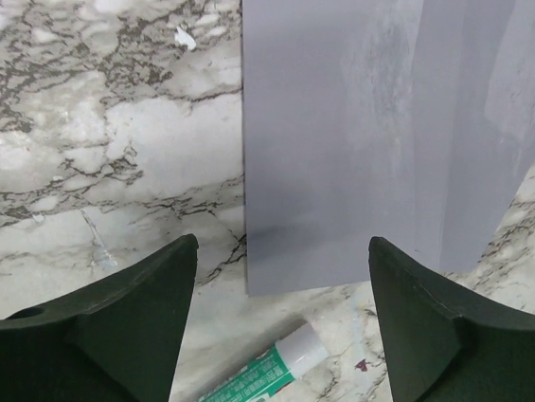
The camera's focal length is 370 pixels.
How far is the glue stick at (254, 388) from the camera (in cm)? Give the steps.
Actual span: about 1.8 cm
Edge pixels: (241, 370), (263, 401)
Apparent span = sqrt((263 - 241)^2 + (401 - 370)^2) = 38 px
Depth = focal length * actual span / apparent span = 370 * 1.8 / 38 = 17.5 cm
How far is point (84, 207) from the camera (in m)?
0.151
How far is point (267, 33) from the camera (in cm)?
15.8
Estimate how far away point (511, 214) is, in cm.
23.2
